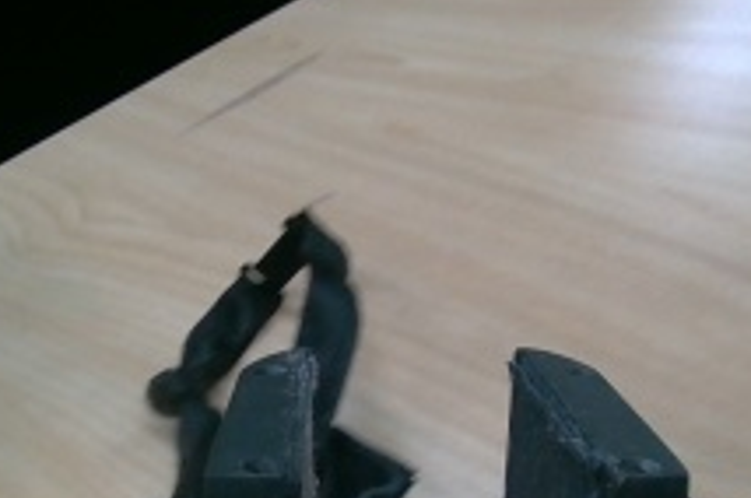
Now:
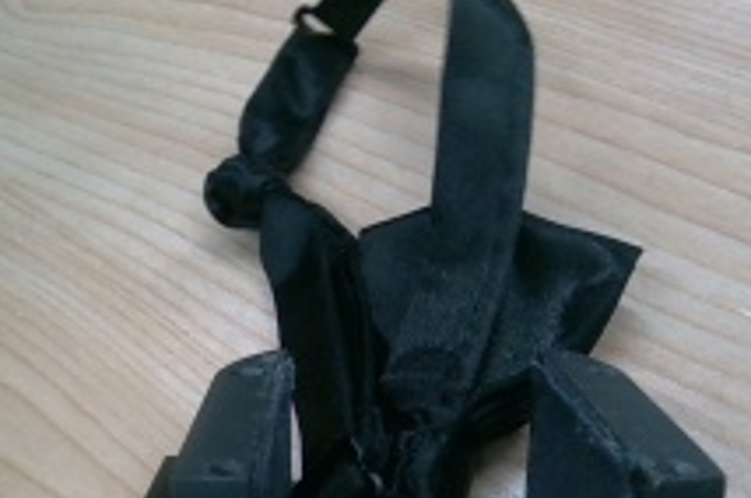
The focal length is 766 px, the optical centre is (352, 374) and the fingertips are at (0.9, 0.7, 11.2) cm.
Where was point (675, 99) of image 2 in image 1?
[465, 342]
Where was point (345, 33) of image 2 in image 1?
[275, 285]
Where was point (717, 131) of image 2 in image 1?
[489, 367]
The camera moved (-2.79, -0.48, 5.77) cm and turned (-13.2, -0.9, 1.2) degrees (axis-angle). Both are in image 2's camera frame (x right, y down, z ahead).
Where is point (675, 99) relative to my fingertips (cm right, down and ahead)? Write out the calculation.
Match in image 1: (465, 342)
Lens distortion: small
Corrected for the turn = (465, 342) rotated by (13.2, 0.9, -1.2) degrees = (479, 157)
Parallax in x = 479 − 675 = -196 px
Pixels from centre = 479 − 352 = 127 px
Depth = (focal length × move right − pixels from centre × move ahead) ÷ parallax = (766 × (-2.79) − 127 × 5.77) ÷ (-196) = (-2137.14 − 732.79) ÷ (-196) = -2869.93 ÷ (-196) = 14.6 cm
Right of the camera = (x − centre x) × depth ÷ focal length = (675 − 352) × 14.6 ÷ 766 = 6.2 cm
Down from the camera = (y − centre y) × depth ÷ focal length = (99 − 374) × 14.6 ÷ 766 = -5.2 cm
Offset = (right, down, depth) − fingertips = (6.2, -5.2, 14.6) − (0.9, 0.7, 11.2) = (5.3, -5.9, 3.4) cm
Between the fingers? no
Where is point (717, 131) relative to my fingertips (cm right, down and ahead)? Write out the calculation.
Match in image 1: (489, 367)
Lens distortion: small
Corrected for the turn = (489, 367) rotated by (13.2, 0.9, -1.2) degrees = (504, 184)
Parallax in x = 504 − 717 = -213 px
Pixels from centre = 504 − 352 = 152 px
Depth = (focal length × move right − pixels from centre × move ahead) ÷ parallax = (766 × (-2.79) − 152 × 5.77) ÷ (-213) = (-2137.14 − 877.04) ÷ (-213) = -3014.18 ÷ (-213) = 14.2 cm
Right of the camera = (x − centre x) × depth ÷ focal length = (717 − 352) × 14.2 ÷ 766 = 6.8 cm
Down from the camera = (y − centre y) × depth ÷ focal length = (131 − 374) × 14.2 ÷ 766 = -4.5 cm
Offset = (right, down, depth) − fingertips = (6.8, -4.5, 14.2) − (0.9, 0.7, 11.2) = (5.9, -5.2, 3.0) cm
Between the fingers? no
